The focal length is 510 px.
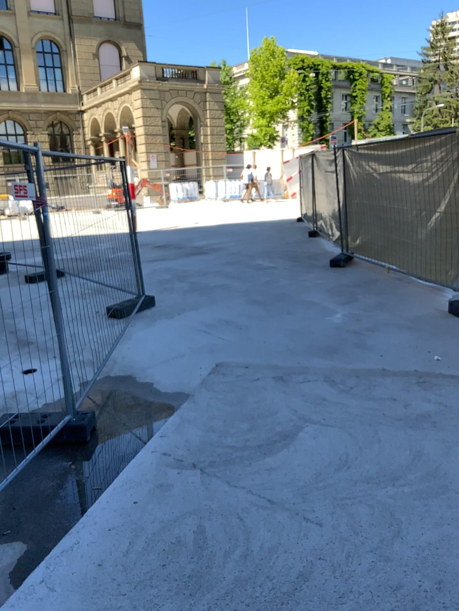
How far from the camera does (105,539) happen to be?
7.56ft

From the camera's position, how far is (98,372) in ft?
15.4

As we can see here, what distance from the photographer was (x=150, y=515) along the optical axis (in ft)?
8.07

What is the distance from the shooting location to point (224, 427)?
11.2ft

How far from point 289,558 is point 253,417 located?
1.45 meters

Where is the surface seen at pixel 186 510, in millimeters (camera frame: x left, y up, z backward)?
(212, -999, -2482)

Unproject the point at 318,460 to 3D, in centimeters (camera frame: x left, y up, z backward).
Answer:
(-50, -89, -291)

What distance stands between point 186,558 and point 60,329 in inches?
72.1

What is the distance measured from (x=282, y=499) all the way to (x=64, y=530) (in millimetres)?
1128

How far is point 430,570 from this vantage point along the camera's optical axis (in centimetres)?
202

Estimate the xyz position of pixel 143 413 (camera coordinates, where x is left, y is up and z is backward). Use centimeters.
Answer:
(67, -84, -394)

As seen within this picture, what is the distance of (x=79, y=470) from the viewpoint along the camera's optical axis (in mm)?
3178

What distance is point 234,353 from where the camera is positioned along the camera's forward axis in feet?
16.1

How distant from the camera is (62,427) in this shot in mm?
3549

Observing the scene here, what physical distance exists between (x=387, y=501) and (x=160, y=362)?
2758mm

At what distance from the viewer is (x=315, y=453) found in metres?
3.00

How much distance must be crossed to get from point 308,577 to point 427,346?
3.22 m
